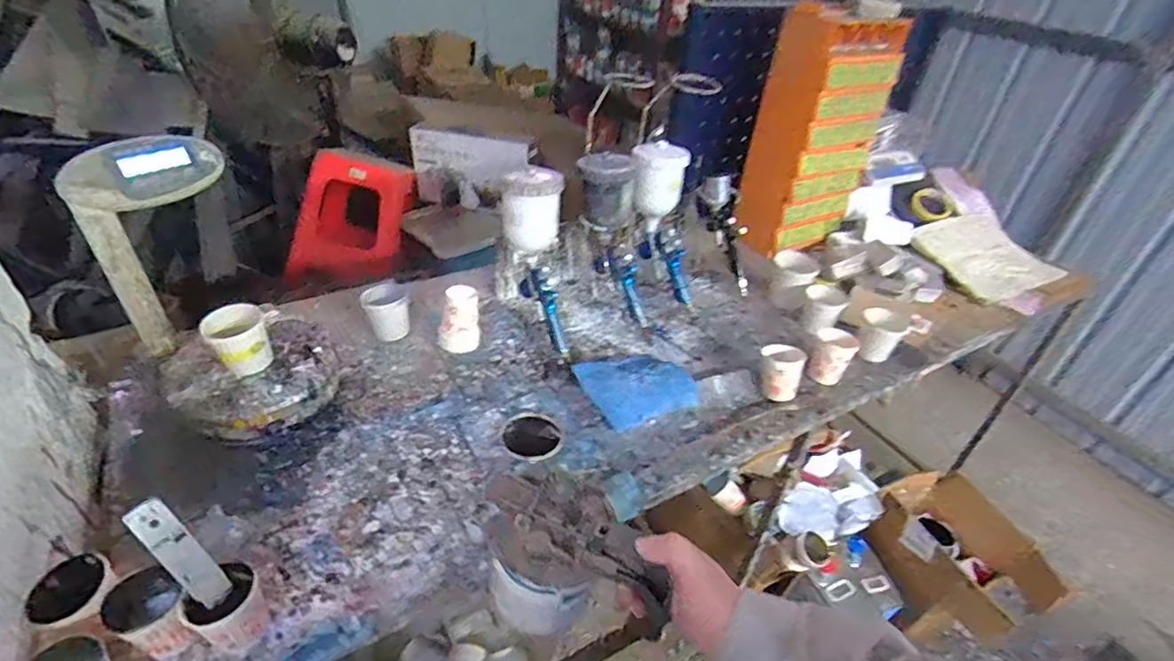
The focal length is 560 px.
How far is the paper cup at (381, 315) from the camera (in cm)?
97.2
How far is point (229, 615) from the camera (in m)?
0.56
